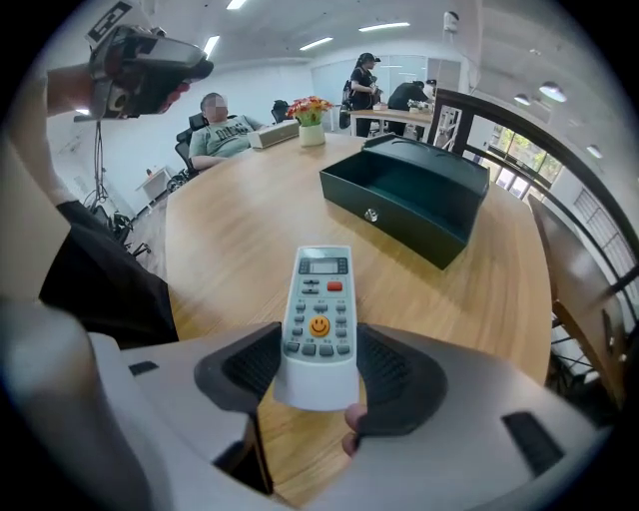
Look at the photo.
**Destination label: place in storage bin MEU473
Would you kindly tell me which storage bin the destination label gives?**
Storage bin MEU473

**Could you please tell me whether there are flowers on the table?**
Yes, there are orange-red flowers in a pot on the table.

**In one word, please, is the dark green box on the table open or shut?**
Open

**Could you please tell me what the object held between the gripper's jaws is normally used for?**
It is a remote control, used to operate an appliance from a distance.

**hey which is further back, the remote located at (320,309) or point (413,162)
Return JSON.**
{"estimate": "point (413,162)"}

